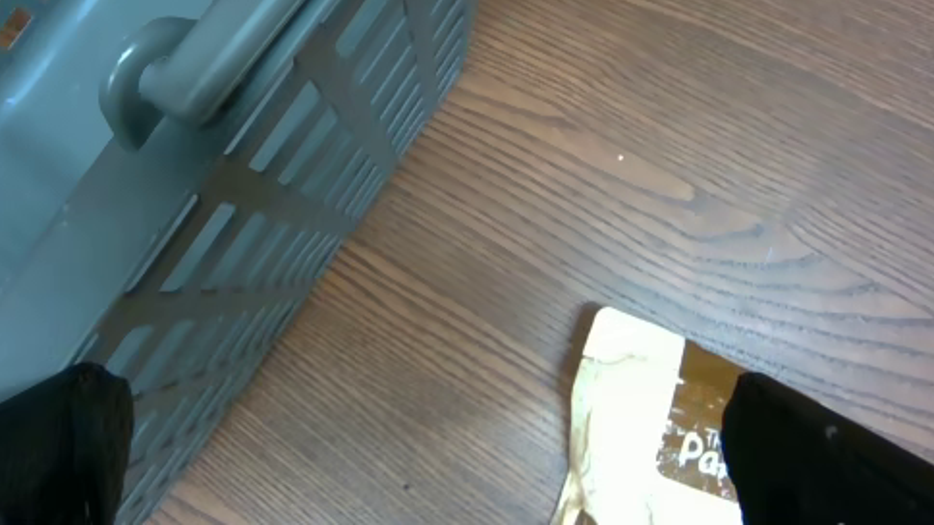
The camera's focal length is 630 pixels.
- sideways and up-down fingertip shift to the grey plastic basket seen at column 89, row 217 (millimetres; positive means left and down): (49, -25)
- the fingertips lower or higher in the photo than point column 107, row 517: higher
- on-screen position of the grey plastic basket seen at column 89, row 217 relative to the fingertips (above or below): above
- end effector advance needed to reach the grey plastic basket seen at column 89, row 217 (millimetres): 11
